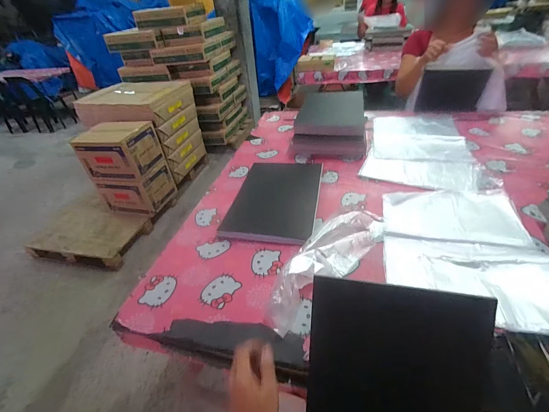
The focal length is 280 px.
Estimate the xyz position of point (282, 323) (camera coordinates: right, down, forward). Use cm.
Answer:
(1.4, 22.0, 52.4)

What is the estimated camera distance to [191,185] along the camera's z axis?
2.837 meters

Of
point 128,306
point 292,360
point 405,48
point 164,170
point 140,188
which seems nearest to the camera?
point 292,360

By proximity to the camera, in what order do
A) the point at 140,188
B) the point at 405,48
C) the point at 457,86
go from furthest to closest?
1. the point at 140,188
2. the point at 405,48
3. the point at 457,86

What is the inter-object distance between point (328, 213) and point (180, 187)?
6.993ft

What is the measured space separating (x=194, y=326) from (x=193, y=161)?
243.7 centimetres

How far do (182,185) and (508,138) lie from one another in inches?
93.91

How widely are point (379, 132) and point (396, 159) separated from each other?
0.795 ft

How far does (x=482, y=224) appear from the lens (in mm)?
710

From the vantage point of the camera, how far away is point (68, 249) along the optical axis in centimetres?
208.4

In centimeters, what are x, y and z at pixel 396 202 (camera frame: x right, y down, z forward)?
(34.9, -0.9, 80.1)

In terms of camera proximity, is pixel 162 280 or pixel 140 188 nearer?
pixel 162 280

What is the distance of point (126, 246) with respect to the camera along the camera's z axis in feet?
6.565

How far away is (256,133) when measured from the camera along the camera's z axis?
1.305 m

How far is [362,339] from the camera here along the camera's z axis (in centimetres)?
58.1

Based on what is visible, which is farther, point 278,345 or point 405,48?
point 405,48

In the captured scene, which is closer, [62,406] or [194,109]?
[62,406]

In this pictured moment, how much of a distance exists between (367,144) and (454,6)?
105.1cm

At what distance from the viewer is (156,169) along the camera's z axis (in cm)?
220.8

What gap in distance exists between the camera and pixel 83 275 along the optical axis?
6.321 feet

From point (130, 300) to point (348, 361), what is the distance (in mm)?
486

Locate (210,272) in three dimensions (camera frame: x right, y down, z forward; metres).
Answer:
(-0.152, 0.159, 0.662)

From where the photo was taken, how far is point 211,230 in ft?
2.576
